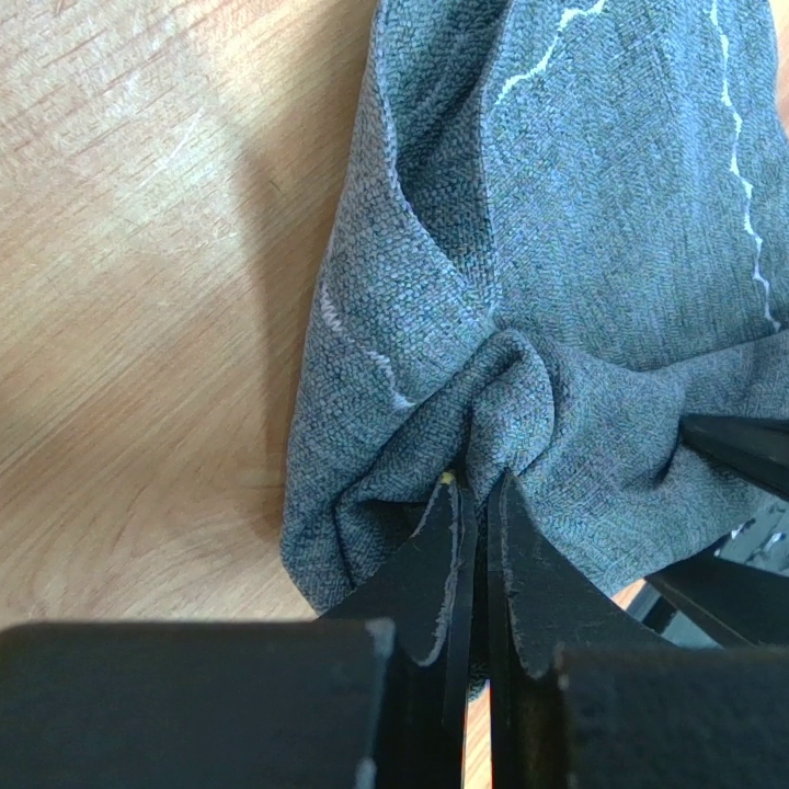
[request] lateral offset of the grey cloth seen at (x=561, y=292) from the gripper fingers? Answer in a sentence.
[reply] Laterally, the grey cloth seen at (x=561, y=292) lies away from the gripper tips by 1.8 centimeters right.
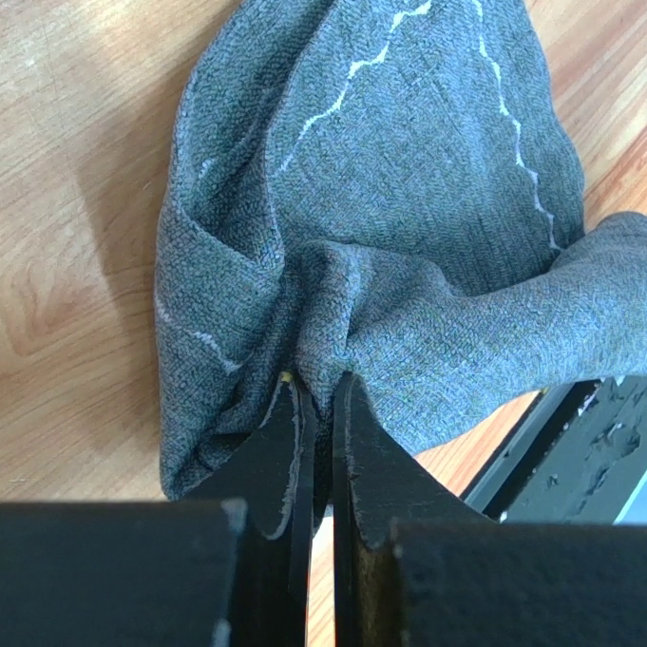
[request] lateral offset of the grey cloth seen at (x=377, y=251) from the gripper fingers? Answer in a sentence.
[reply] Laterally, the grey cloth seen at (x=377, y=251) lies away from the gripper tips by 1.4 centimeters right.
